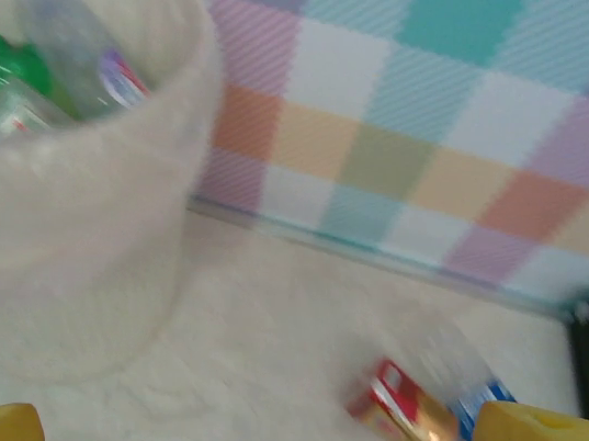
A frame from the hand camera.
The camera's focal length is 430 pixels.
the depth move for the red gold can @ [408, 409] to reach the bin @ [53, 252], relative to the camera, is closer
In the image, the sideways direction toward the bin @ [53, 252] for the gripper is left.
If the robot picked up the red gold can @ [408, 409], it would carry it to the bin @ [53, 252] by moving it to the left in the frame.
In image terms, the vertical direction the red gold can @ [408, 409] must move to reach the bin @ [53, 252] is up.
